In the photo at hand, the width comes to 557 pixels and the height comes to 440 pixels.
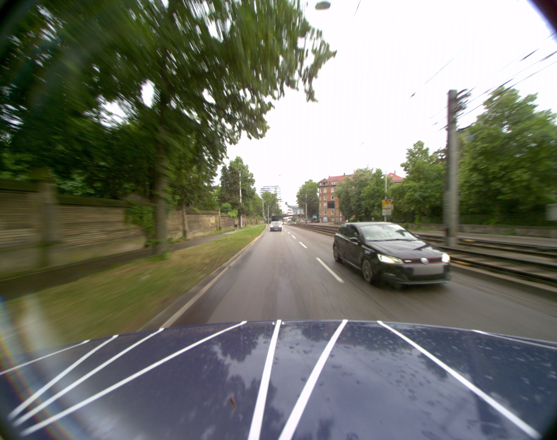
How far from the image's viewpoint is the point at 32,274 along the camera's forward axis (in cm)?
584

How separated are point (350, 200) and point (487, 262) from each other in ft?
170

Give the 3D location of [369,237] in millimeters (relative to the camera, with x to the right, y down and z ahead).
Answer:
(3110, 517, 6798)

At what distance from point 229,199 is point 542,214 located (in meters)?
38.4

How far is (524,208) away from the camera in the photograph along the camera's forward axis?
16.8 metres

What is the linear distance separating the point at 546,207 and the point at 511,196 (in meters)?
4.46

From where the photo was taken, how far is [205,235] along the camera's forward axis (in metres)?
18.9

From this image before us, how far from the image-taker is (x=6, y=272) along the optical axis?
17.4 ft

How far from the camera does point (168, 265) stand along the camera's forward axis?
6.52m

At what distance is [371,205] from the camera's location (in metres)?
39.3

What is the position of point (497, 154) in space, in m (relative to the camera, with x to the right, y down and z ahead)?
(19.84, -6.16, 17.79)

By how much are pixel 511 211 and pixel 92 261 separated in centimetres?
3430

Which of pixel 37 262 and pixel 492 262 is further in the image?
pixel 492 262

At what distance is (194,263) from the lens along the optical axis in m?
6.81

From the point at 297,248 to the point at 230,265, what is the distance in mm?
5217

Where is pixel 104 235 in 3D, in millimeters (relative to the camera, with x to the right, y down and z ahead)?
(-7453, 583, 8333)

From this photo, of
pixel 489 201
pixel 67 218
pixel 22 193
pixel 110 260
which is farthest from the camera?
pixel 489 201

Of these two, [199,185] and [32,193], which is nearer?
[32,193]

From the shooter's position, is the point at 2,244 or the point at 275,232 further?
the point at 275,232

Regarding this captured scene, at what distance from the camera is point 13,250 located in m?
5.49

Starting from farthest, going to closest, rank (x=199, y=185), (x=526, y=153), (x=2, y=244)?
(x=526, y=153), (x=199, y=185), (x=2, y=244)

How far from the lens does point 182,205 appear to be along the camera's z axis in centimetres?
1477

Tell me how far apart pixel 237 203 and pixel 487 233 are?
3057cm
